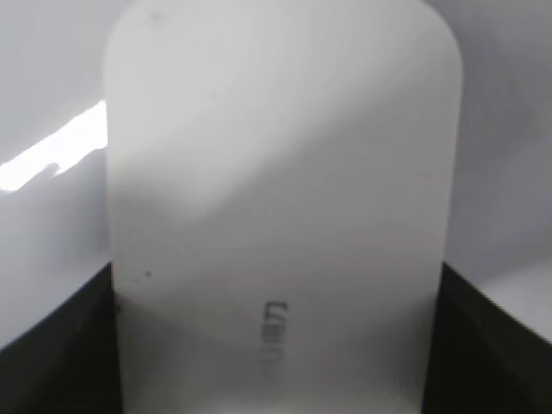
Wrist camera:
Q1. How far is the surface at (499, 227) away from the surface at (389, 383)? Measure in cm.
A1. 6.9 centimetres

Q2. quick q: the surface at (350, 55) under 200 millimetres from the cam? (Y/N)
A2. Y

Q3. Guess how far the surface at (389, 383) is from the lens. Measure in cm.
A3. 10.5 centimetres

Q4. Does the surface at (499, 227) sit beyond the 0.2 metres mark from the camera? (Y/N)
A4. N

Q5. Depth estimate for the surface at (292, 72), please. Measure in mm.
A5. 89 millimetres

